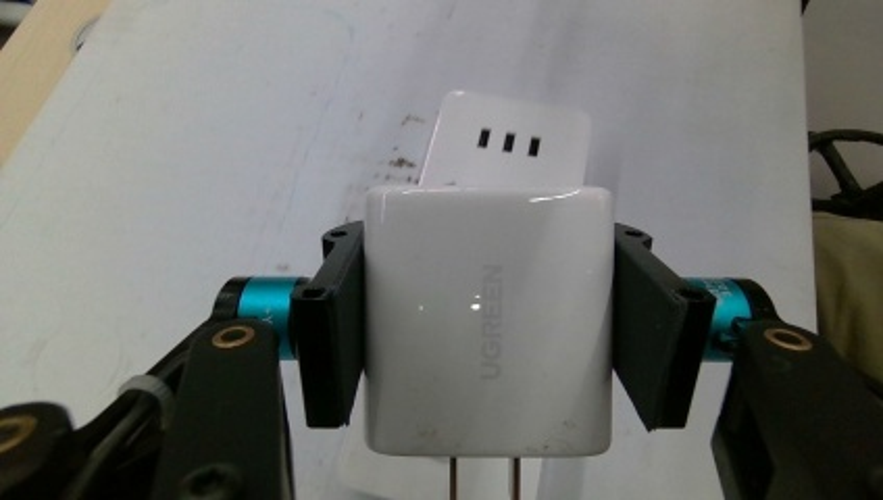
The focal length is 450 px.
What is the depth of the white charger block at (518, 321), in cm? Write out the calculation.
True size ~ 3.9 cm
Opposite edges: (369, 321), (609, 321)
Size in pixels = 609 - 369 = 240 px
Depth = focal length * true size / size in pixels = 450 * 3.9 / 240 = 7.3 cm
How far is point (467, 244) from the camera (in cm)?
7.3
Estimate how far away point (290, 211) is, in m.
0.275
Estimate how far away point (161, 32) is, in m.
0.334
